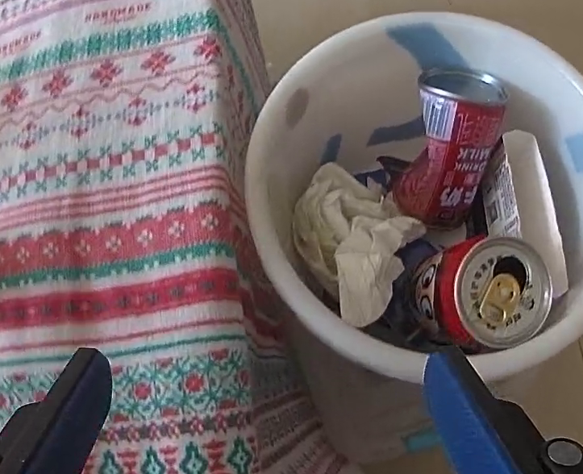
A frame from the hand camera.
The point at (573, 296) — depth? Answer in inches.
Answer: 8.0in.
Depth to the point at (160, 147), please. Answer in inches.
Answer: 8.5in.
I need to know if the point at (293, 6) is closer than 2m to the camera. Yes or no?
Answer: Yes.
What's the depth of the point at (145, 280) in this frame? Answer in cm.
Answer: 19.3cm.
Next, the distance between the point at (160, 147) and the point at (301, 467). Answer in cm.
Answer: 19.9cm.
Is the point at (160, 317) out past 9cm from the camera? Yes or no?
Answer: Yes.
